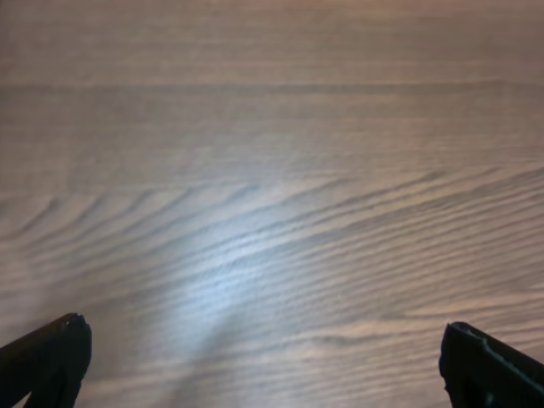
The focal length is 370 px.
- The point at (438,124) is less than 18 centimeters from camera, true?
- nope
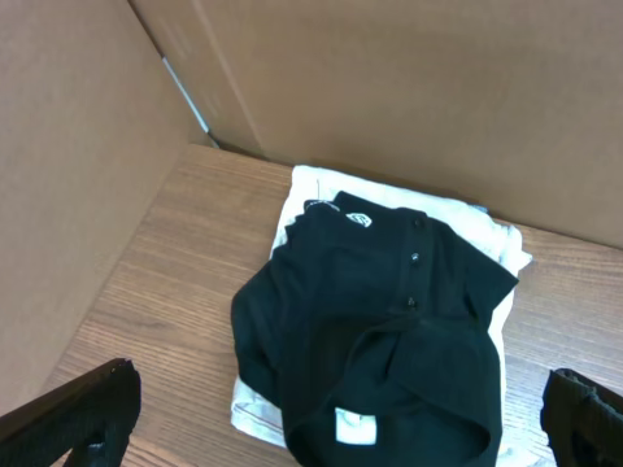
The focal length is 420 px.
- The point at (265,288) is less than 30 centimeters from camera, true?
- nope
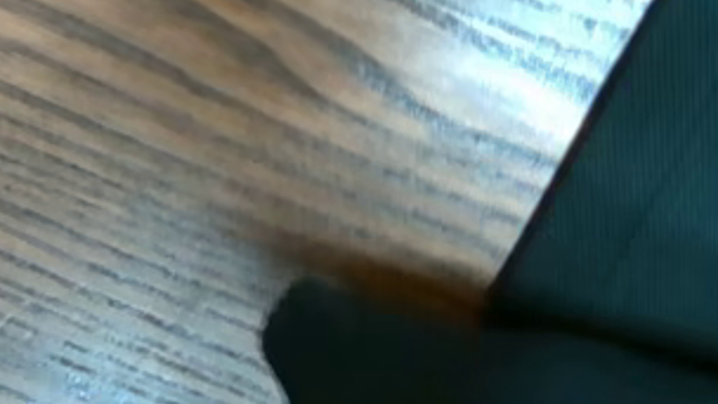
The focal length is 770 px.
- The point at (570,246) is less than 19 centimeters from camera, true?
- yep
